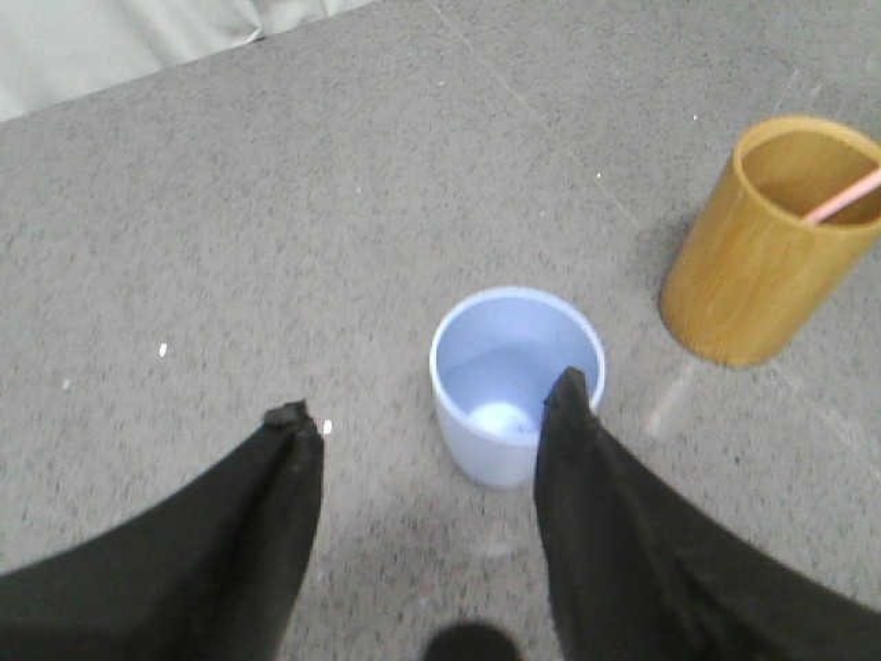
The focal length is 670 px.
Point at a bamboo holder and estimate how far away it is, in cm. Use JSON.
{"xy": [766, 241], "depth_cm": 33.0}
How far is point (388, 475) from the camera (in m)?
0.382
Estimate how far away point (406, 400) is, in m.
0.407
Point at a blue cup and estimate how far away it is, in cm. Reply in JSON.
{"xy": [516, 379], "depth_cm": 38.0}
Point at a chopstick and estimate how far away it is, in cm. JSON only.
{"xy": [844, 200], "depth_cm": 34.3}
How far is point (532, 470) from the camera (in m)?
0.333
